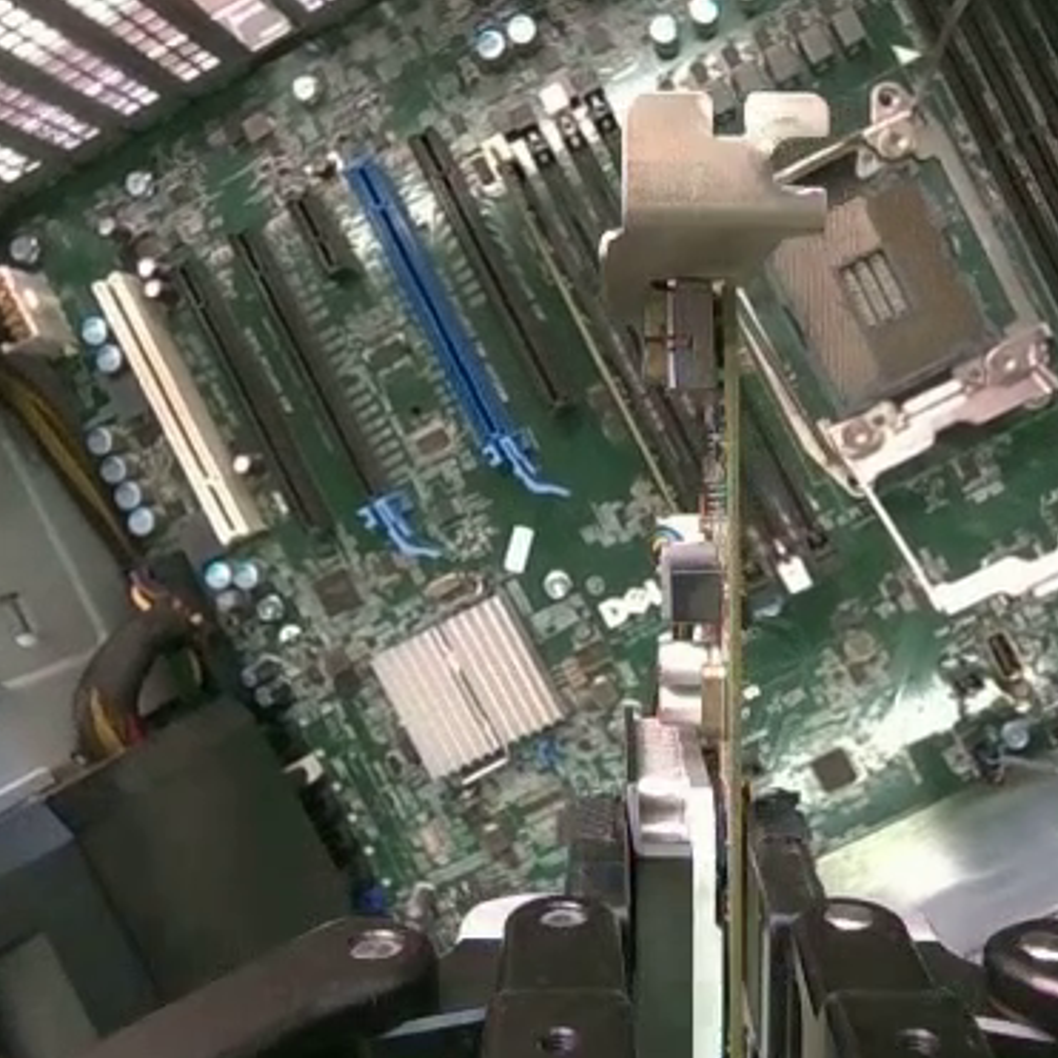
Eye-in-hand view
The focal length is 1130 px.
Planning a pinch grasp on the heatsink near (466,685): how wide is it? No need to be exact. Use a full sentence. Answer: The true width of the heatsink near (466,685) is 5 cm.
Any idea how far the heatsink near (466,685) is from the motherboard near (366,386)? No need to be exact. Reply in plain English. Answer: Straight-line distance, the heatsink near (466,685) to the motherboard near (366,386): 9 cm.
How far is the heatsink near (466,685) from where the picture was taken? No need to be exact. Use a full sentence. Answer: The z-distance from the camera to the heatsink near (466,685) is 33 cm.
